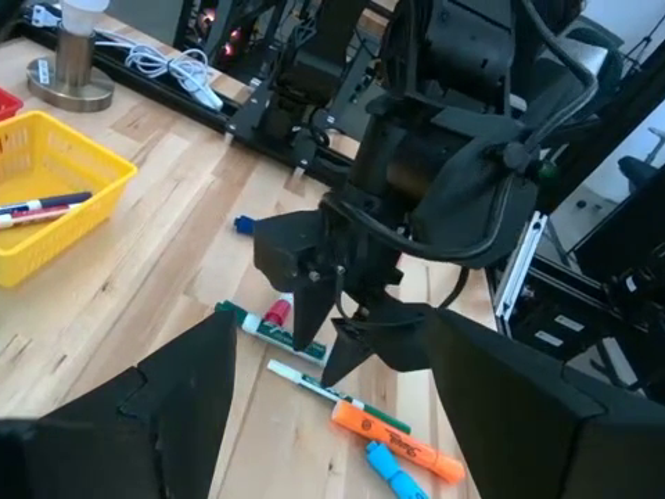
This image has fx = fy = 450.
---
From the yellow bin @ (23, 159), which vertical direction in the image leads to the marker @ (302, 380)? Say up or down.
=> Down.
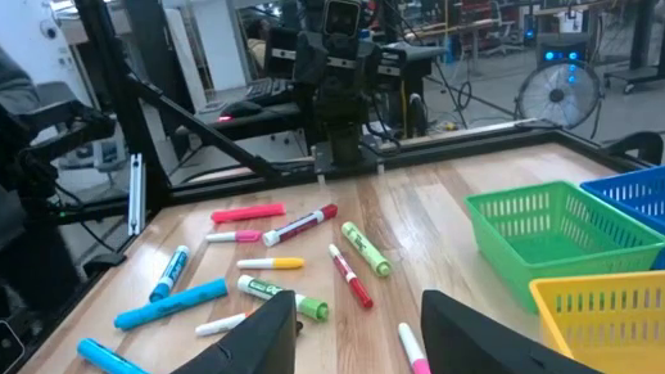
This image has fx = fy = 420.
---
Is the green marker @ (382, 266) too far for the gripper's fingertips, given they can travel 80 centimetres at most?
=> No.
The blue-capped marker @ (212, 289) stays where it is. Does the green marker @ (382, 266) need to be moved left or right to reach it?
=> Left.
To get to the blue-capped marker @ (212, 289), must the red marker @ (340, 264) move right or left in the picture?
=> Left.
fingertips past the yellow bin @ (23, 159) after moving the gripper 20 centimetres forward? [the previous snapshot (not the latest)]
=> No.
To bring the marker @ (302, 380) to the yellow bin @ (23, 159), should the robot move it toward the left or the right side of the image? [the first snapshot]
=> Left.
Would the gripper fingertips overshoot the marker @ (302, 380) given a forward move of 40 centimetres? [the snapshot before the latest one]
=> Yes.
